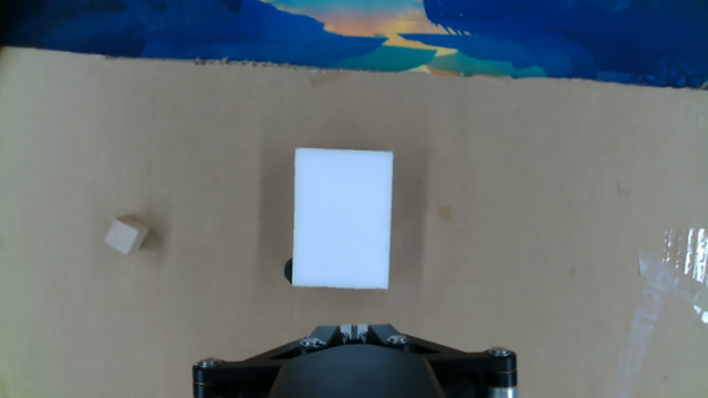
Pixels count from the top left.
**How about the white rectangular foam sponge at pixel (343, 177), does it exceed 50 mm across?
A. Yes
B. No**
A

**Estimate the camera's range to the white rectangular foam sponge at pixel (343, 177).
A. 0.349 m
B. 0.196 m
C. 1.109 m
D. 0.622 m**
A

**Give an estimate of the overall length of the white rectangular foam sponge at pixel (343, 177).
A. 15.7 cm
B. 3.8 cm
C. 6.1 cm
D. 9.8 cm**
D

